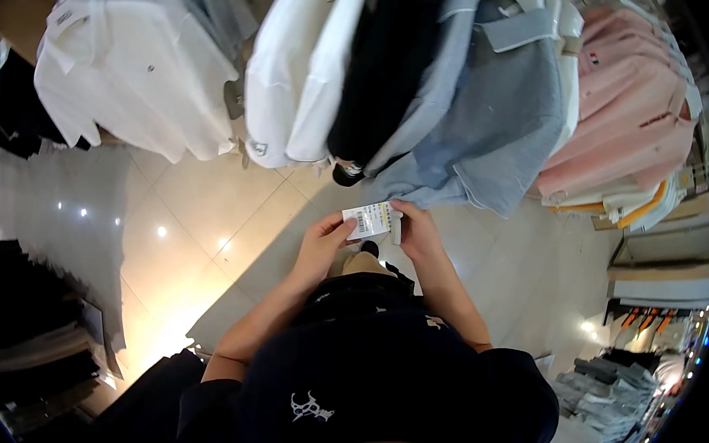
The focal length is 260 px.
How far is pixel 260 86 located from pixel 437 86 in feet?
0.707

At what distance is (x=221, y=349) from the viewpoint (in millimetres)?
337

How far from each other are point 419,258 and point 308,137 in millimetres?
255

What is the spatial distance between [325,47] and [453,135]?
0.342 metres

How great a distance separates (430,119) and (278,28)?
8.73 inches

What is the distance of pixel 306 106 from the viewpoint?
31.4 cm

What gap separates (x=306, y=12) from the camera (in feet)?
0.686

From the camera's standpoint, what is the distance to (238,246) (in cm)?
125.0

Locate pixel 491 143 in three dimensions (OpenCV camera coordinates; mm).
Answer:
(248, -133, 406)

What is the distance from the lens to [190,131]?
2.056ft

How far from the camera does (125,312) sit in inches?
42.54

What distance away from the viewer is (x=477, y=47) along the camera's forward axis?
12.40 inches

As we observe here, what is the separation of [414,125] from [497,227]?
4.600 ft

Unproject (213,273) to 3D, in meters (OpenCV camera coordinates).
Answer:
(-0.744, 0.295, 1.236)

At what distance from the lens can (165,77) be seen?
0.395m

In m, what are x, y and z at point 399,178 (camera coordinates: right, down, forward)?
(0.077, -0.073, 0.438)

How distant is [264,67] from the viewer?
0.801 feet

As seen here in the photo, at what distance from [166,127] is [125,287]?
4.070 feet
